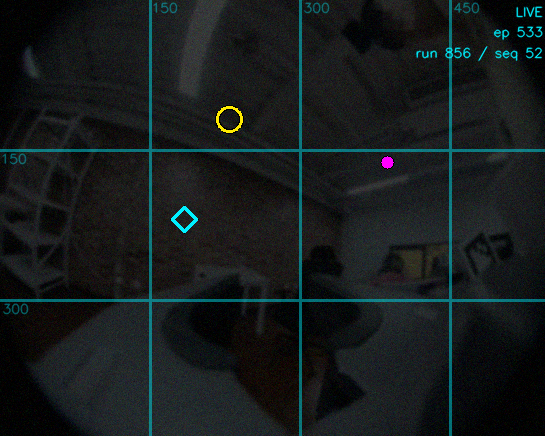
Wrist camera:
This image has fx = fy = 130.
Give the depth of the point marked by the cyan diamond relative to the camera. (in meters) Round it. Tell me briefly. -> Roughly 1.4 m.
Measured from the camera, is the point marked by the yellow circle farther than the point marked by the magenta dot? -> nope
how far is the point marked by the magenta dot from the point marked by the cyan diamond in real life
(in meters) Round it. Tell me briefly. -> Roughly 3.6 m in a straight line.
